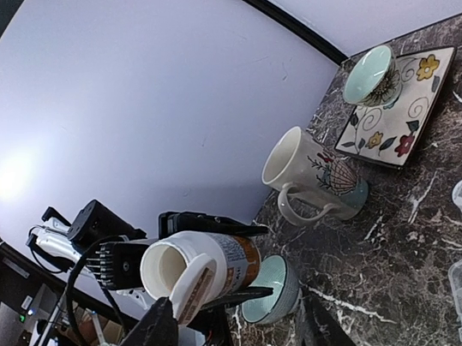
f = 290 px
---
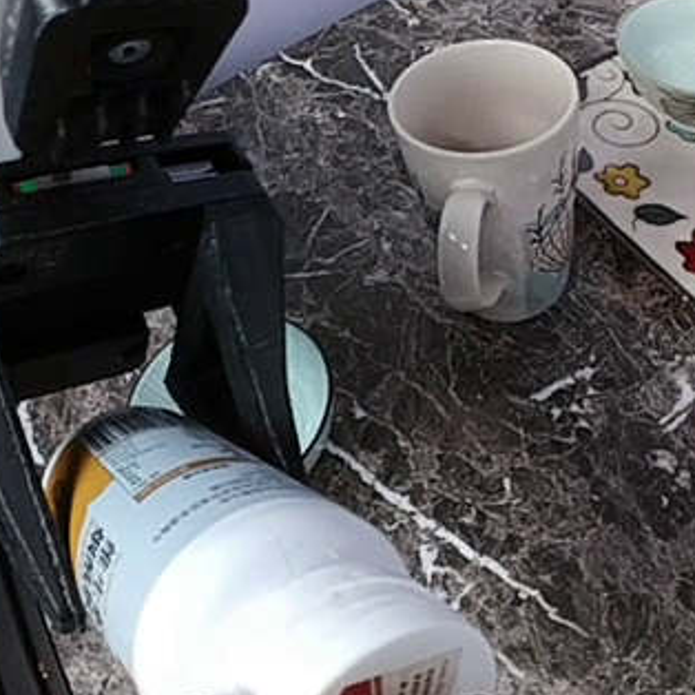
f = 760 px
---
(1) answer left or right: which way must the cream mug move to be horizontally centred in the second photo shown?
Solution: left
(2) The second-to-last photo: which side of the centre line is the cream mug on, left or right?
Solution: right
